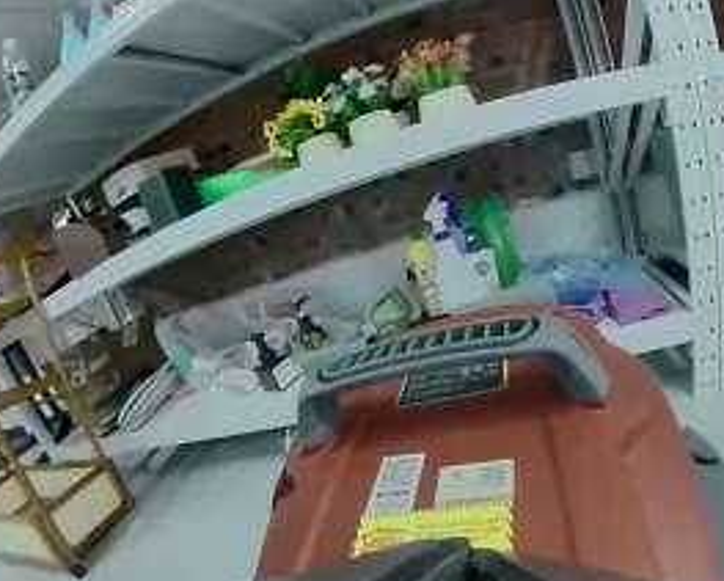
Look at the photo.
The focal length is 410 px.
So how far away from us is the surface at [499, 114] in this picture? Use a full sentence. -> The distance from the camera to the surface at [499, 114] comes out to 23.2 inches.
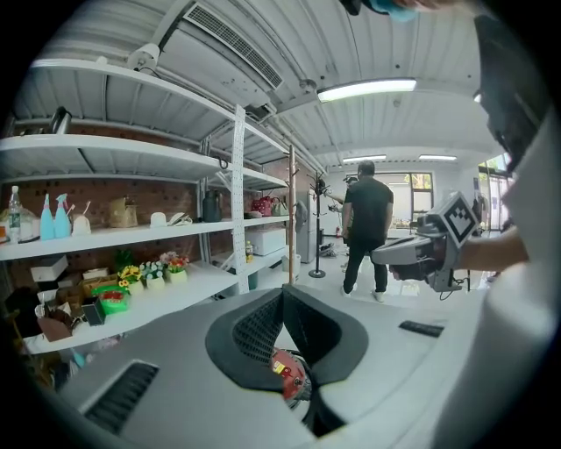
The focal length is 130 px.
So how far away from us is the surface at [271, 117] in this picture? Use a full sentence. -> The distance from the camera to the surface at [271, 117] comes out to 67.0 inches.
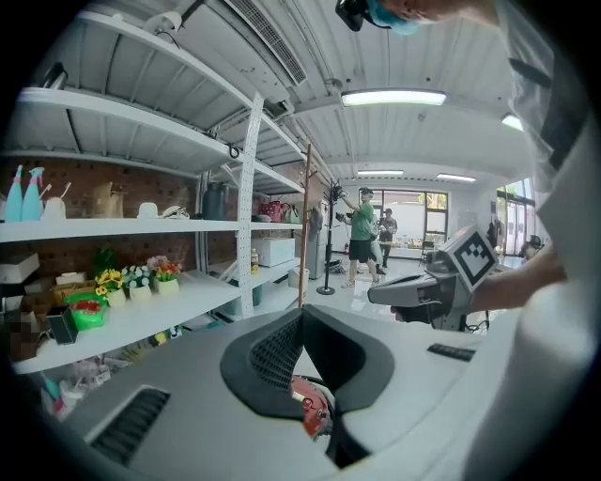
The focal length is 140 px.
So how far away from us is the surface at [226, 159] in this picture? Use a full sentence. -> The distance from the camera to the surface at [226, 159] comes out to 28.8 inches.
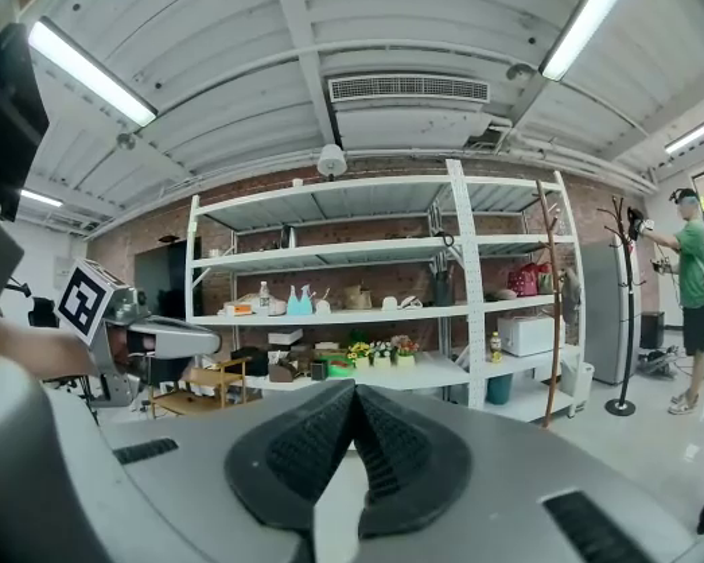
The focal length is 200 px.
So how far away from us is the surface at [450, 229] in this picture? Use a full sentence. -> The distance from the camera to the surface at [450, 229] comes out to 68.5 inches.
